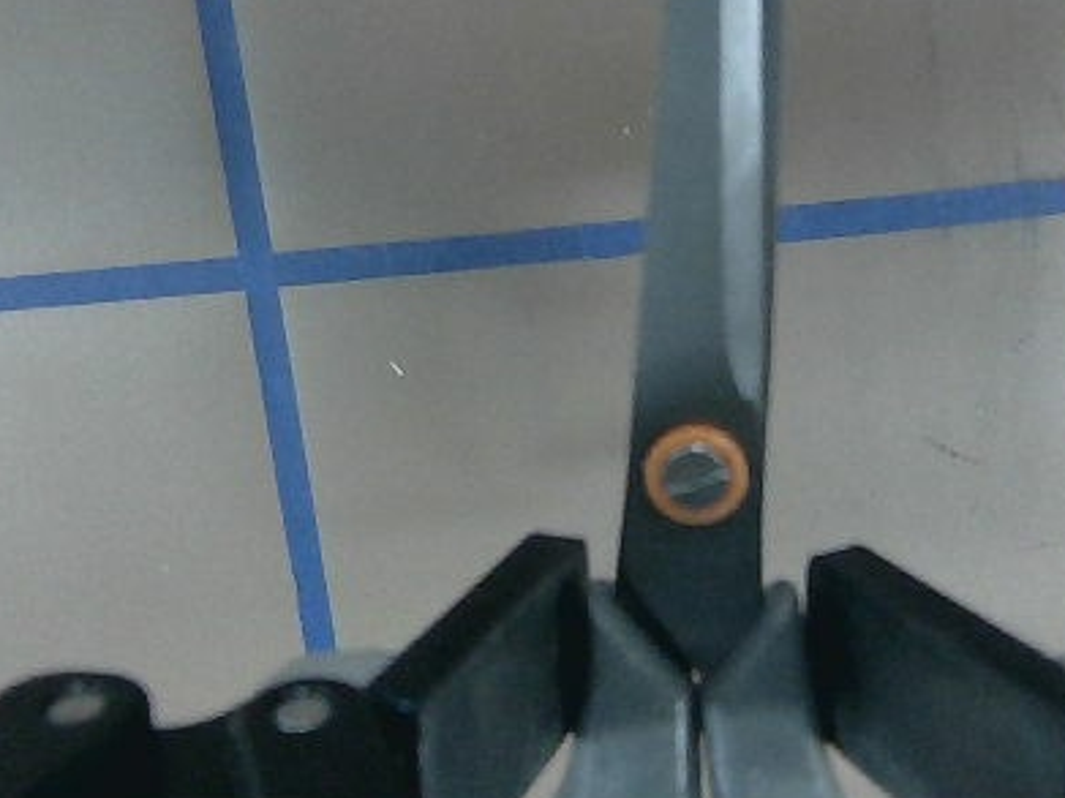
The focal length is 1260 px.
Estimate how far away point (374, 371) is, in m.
0.344
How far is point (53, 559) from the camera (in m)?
0.356
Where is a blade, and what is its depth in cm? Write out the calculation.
Pixel: (687, 562)
Edges: (657, 140), (774, 144)
Span in the image = sqrt((774 - 657)^2 + (144 - 140)^2) = 117 px
Real span: about 1.3 cm
Depth = focal length * real span / span in the image = 1260 * 1.3 / 117 = 14.0 cm
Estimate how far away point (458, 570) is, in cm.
35.0
